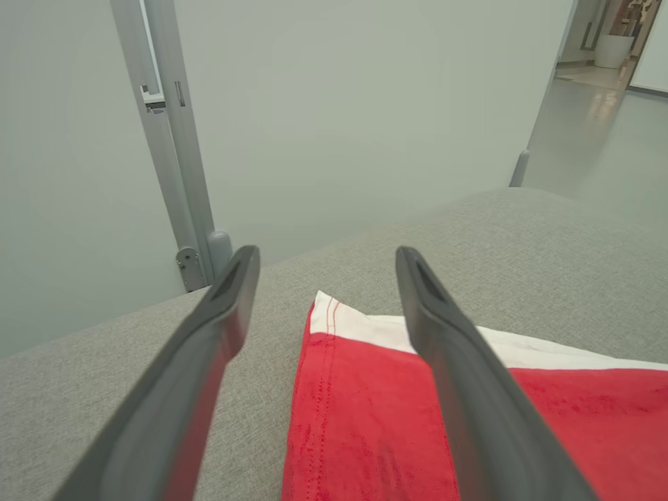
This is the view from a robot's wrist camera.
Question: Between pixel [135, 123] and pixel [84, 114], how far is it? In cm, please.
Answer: 6.0

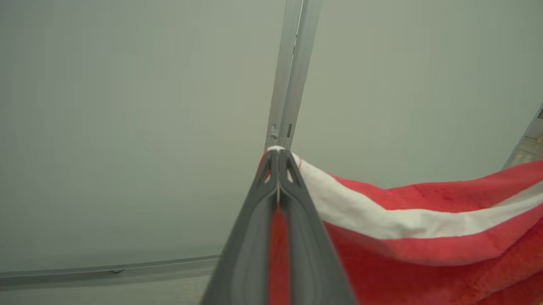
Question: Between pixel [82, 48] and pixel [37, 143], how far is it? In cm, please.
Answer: 20.7

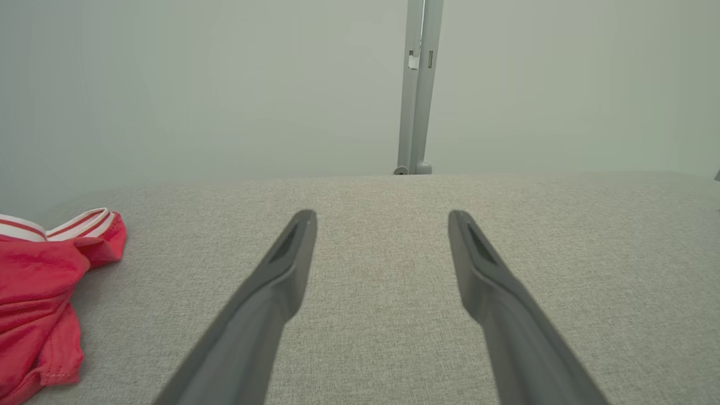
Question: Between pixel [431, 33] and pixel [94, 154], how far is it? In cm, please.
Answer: 76.1

